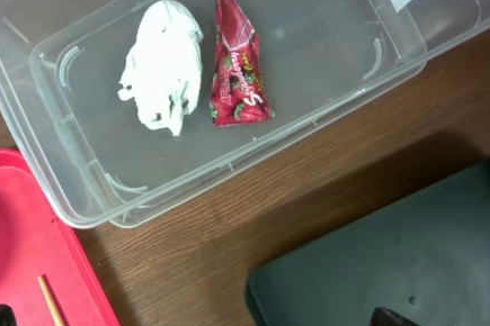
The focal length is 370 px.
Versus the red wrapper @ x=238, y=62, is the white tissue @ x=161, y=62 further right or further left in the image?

left

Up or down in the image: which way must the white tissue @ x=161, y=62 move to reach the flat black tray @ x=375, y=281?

down

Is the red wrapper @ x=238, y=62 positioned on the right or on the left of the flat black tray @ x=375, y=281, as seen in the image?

left

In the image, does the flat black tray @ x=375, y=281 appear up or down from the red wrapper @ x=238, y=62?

down

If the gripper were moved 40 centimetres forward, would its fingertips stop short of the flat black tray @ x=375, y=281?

No

